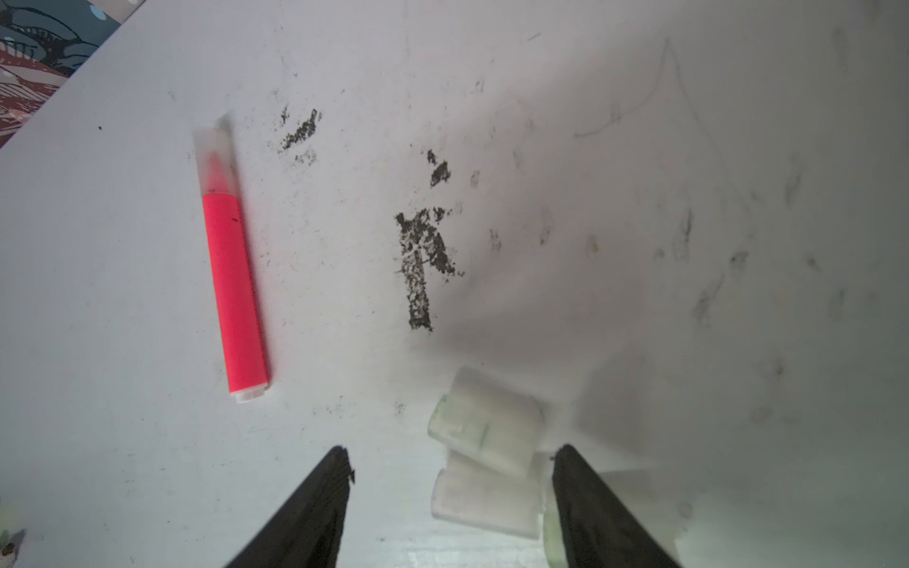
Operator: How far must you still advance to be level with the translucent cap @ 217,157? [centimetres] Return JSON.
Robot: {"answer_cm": 12.0}
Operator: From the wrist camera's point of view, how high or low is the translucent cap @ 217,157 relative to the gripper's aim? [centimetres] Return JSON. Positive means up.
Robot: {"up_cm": 6.5}
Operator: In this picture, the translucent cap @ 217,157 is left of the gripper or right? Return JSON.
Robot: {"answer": "left"}
